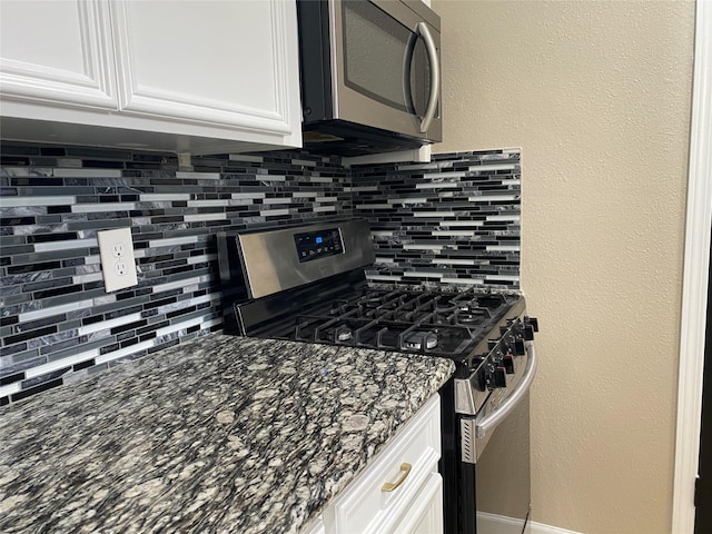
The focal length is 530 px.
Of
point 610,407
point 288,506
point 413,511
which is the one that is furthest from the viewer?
point 610,407

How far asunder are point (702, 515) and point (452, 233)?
1.17 metres

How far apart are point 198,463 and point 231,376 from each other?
34 cm

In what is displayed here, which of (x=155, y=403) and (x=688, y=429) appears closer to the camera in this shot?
(x=155, y=403)

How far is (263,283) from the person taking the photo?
137cm

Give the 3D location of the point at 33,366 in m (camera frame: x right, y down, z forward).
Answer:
(-0.59, 0.18, 0.98)

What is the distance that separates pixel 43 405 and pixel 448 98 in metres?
1.51

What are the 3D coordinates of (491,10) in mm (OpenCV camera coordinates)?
(443, -840, 1745)

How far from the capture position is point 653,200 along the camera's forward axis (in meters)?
1.60

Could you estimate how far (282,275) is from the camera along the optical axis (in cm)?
144

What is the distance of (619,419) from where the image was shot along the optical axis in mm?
1720

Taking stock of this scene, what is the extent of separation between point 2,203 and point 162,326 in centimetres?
43

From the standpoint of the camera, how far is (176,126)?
0.89 meters

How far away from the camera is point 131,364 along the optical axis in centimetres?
115

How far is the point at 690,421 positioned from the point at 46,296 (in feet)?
5.80

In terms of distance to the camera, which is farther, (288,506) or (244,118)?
(244,118)

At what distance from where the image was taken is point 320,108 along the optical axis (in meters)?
1.19

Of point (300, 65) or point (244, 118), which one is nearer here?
point (244, 118)

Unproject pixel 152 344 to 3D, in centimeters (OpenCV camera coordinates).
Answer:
(-46, 18, 121)

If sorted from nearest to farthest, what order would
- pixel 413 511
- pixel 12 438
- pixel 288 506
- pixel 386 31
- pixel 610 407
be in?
1. pixel 288 506
2. pixel 12 438
3. pixel 413 511
4. pixel 386 31
5. pixel 610 407

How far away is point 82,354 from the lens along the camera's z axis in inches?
41.8

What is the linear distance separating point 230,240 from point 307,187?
525mm

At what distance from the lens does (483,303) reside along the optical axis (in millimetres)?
1683
